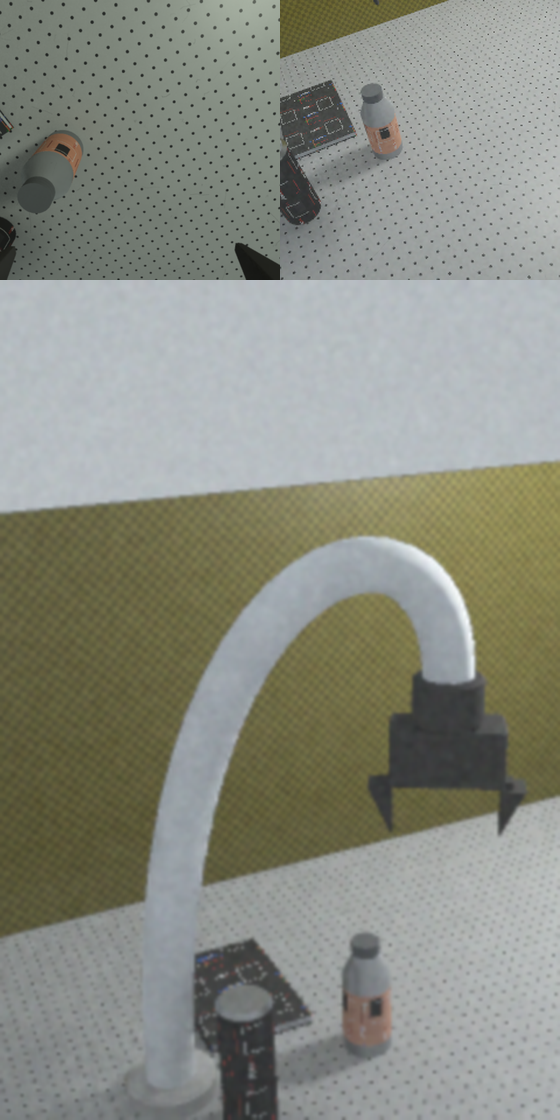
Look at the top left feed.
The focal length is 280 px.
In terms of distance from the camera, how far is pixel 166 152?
366mm

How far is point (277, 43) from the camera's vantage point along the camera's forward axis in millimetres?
330

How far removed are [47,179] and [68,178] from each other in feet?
0.090

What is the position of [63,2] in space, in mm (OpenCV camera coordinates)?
(-83, -150, 304)

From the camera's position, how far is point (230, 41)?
32.6cm

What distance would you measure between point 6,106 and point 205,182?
0.894ft

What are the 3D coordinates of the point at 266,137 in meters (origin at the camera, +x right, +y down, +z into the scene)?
(0.159, -0.003, 0.366)

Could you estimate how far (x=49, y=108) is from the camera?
0.340m

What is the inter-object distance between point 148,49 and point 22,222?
0.288m

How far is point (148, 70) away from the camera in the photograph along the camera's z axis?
332 millimetres

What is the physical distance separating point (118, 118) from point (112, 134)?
2.3 centimetres

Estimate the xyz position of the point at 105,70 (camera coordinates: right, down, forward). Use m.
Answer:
(-0.041, -0.081, 0.330)

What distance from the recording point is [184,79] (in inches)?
13.29

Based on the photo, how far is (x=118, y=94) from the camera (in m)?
0.339

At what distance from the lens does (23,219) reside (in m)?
0.389

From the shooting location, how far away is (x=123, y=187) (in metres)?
0.380
